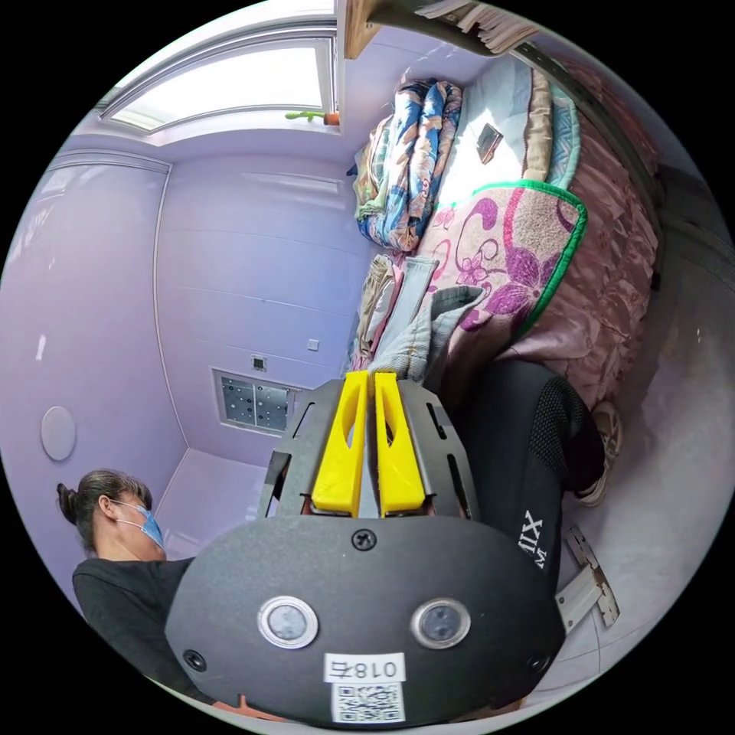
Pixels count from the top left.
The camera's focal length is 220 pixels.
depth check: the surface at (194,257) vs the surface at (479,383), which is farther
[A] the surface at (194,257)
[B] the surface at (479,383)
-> A
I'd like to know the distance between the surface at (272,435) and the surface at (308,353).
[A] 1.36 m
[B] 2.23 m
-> A
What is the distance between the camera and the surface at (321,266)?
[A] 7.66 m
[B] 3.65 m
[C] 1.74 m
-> C
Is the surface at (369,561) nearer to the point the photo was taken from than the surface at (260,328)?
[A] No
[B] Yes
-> B
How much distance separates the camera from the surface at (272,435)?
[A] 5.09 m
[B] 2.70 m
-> B
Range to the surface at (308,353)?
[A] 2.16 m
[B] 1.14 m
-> A
